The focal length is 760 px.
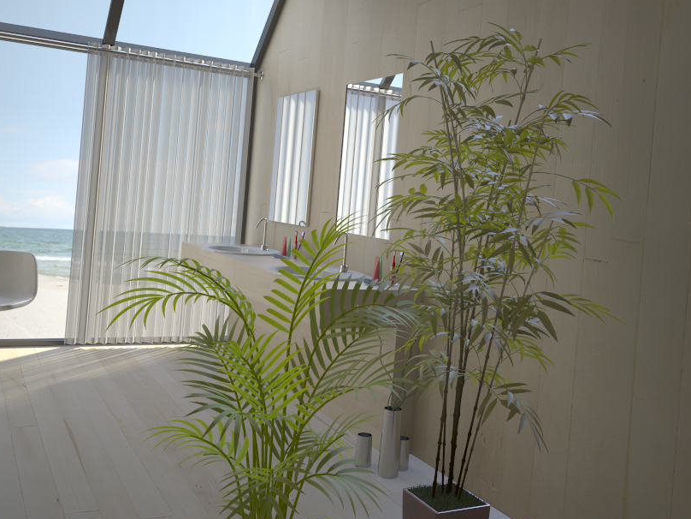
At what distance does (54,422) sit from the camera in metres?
3.75

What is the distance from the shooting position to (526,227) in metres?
2.04

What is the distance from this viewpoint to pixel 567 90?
2754 mm

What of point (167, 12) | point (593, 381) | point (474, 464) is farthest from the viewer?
point (167, 12)

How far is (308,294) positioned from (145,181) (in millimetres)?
3687

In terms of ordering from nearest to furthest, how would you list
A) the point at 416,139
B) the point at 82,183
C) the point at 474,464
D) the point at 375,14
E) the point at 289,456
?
the point at 289,456
the point at 474,464
the point at 416,139
the point at 375,14
the point at 82,183

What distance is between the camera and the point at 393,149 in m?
3.90

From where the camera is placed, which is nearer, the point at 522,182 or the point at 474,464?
the point at 522,182

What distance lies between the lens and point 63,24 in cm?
1449

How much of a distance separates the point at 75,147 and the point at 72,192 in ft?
2.85

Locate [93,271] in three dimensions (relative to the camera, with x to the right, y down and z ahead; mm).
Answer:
(-1752, 75, 5366)

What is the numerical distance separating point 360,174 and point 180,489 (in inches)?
76.3

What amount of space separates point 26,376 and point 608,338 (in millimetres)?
3402

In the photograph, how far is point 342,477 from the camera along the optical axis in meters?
2.07

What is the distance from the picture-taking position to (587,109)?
105 inches

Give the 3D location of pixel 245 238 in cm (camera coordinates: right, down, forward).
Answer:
(-77, -16, 587)

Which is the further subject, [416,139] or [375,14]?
[375,14]

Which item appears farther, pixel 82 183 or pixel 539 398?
pixel 82 183

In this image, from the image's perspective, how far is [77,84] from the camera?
48.2 feet

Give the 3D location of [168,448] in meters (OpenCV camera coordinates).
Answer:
(-0.79, 0.84, 3.50)

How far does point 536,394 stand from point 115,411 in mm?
2213

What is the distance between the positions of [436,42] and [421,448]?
1.91 metres

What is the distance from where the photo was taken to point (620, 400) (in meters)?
2.51
